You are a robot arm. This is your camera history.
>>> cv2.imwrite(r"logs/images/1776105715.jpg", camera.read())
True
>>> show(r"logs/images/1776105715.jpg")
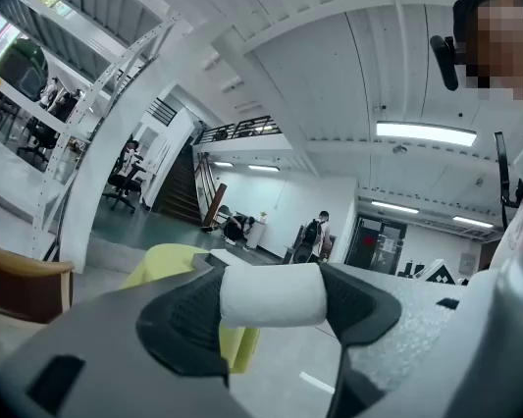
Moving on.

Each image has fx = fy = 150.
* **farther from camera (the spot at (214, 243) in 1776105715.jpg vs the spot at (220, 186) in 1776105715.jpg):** The spot at (220, 186) in 1776105715.jpg.
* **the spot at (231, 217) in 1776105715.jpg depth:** 3.49 metres.
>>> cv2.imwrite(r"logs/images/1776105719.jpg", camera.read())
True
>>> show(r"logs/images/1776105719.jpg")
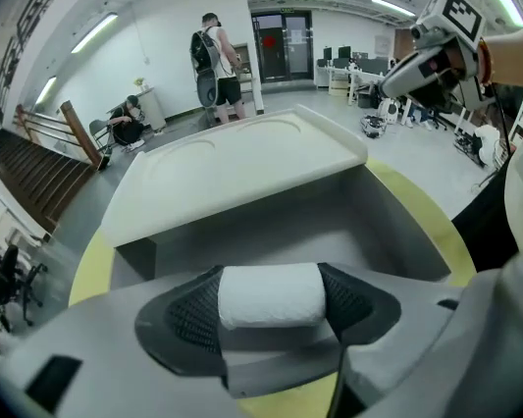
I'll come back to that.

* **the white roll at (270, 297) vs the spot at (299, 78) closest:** The white roll at (270, 297).
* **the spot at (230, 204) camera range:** 0.11 metres.
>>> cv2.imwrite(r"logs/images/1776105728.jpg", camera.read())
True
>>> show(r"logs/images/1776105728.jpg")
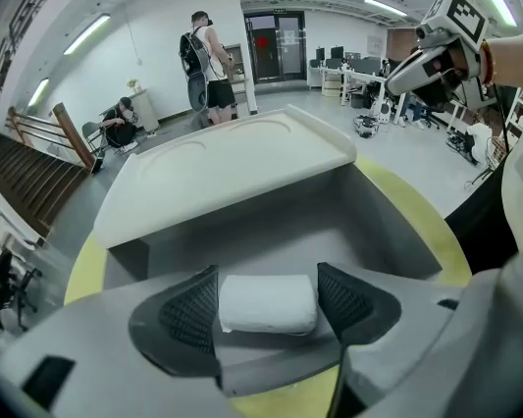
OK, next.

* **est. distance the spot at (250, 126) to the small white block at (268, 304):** 0.18 metres.
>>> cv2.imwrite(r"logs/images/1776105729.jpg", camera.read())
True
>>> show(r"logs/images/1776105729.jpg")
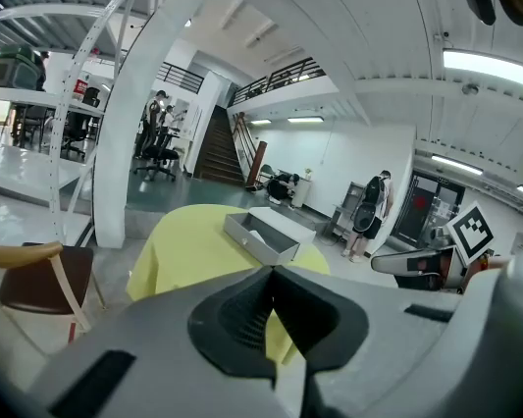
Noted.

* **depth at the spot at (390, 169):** 2.29 metres.
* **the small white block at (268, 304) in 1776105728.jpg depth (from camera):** 0.08 metres.
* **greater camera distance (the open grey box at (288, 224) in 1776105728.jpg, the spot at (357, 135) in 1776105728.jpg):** The spot at (357, 135) in 1776105728.jpg.
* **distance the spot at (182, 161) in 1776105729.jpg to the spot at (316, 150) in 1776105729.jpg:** 3.47 metres.
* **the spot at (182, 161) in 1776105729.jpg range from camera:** 3.24 metres.
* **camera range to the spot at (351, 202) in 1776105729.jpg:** 2.93 metres.
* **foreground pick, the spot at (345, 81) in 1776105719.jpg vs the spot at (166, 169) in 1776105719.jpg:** The spot at (166, 169) in 1776105719.jpg.
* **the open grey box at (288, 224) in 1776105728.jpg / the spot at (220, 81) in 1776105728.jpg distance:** 1.97 metres.
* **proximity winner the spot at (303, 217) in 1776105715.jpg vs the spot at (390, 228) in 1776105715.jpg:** The spot at (303, 217) in 1776105715.jpg.
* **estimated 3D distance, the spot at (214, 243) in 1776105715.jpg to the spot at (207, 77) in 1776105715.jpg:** 8.14 metres.
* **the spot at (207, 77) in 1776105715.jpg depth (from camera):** 5.70 metres.
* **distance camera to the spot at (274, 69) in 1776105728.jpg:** 3.62 metres.
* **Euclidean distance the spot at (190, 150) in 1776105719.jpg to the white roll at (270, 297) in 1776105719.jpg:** 0.16 metres.
